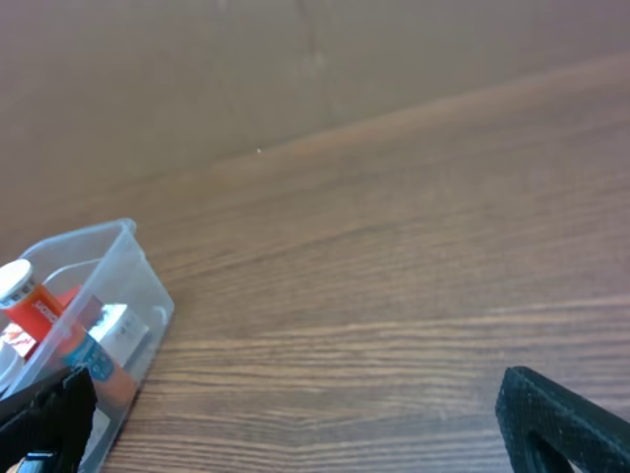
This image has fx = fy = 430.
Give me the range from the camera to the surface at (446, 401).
255 millimeters
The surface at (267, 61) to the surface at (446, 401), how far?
496 millimeters
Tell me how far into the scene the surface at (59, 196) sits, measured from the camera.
801 millimeters
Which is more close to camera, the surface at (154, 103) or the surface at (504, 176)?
the surface at (504, 176)
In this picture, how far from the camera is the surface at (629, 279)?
278 millimeters
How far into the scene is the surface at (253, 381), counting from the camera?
311 millimeters
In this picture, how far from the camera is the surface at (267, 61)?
585 millimeters
